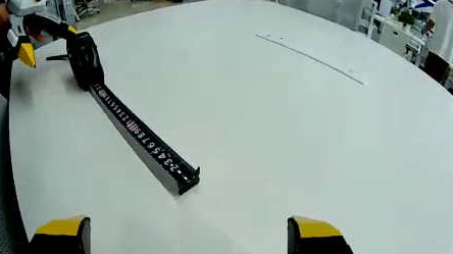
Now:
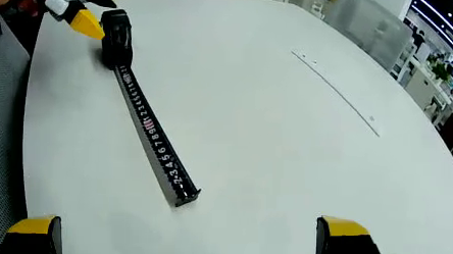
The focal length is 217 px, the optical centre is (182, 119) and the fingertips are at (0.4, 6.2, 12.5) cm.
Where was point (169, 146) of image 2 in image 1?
[158, 139]
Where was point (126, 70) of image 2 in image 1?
[100, 87]
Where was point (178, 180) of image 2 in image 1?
[174, 167]
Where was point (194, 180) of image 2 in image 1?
[189, 162]
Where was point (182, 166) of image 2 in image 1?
[175, 153]
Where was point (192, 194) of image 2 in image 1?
[192, 176]
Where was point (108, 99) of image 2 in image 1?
[90, 116]
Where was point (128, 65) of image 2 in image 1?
[101, 82]
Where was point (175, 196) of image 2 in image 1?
[176, 184]
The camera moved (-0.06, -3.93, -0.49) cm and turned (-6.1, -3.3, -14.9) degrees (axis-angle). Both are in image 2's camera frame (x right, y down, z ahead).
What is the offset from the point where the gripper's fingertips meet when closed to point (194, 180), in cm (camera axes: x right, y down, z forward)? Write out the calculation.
In image 1: (189, 162)
Lens distortion: small
With the camera's turn undone = (189, 162) rotated by (6.1, 3.3, 14.9) degrees = (193, 141)
Parallax in y = 141 - 180 = -39 px
Pixels from centre = 141 - 119 = 22 px
Depth = (focal length * move down - pixels from centre * move ahead) / parallax = (217 * (-3.93) - 22 * (-0.49)) / (-39) = (-852.81 - (-10.78)) / (-39) = -842.03 / (-39) = 21.6 cm
Right of the camera = (x - centre x) * depth / focal length = (194 - 182) * 21.6 / 217 = 1.2 cm
Down from the camera = (y - centre y) * depth / focal length = (180 - 119) * 21.6 / 217 = 6.1 cm
Offset = (right, down, depth) - fingertips = (1.2, 6.1, 21.6) - (0.4, 6.2, 12.5) = (0.8, -0.1, 9.1) cm
Would closing now pinch that exact spot? no
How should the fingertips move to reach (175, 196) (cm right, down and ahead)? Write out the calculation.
In image 1: (176, 184)
Lens distortion: small
With the camera's turn undone = (176, 184) rotated by (6.1, 3.3, 14.9) degrees = (175, 158)
Parallax in y = 158 - 196 = -38 px
Pixels from centre = 158 - 119 = 39 px
Depth = (focal length * move down - pixels from centre * move ahead) / parallax = (217 * (-3.93) - 39 * (-0.49)) / (-38) = (-852.81 - (-19.11)) / (-38) = -833.7 / (-38) = 21.9 cm
Right of the camera ≈ -0.7 cm
Down from the camera ≈ 8.2 cm
Offset = (right, down, depth) - fingertips = (-0.7, 8.2, 21.9) - (0.4, 6.2, 12.5) = (-1.1, 2.0, 9.4) cm
Would closing now pinch that exact spot? no
